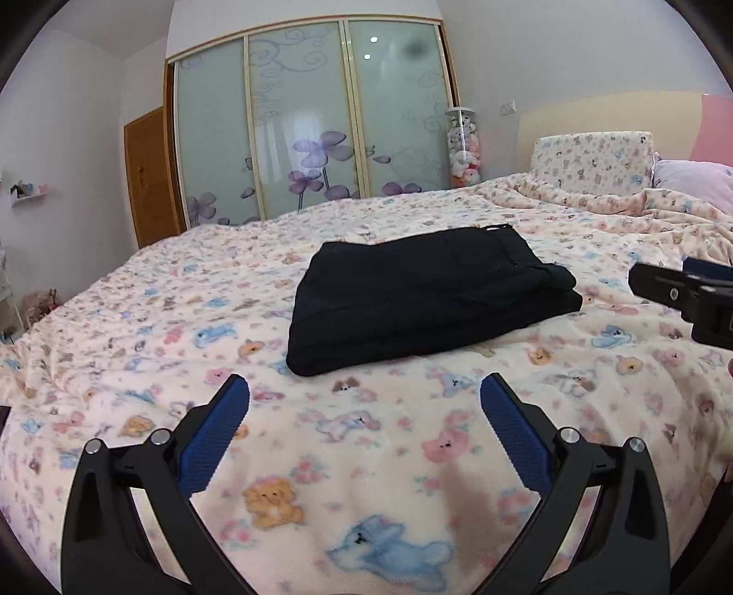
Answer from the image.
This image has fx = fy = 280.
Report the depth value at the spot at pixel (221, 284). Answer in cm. About 47.5cm.
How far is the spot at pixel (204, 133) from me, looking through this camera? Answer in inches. Maybe 69.8in.
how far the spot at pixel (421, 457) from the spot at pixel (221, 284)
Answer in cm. That's roughly 47.1cm.
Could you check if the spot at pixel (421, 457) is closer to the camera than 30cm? yes
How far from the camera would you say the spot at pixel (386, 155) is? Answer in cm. Somewhere near 207.1cm.
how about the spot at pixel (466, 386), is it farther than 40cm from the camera no
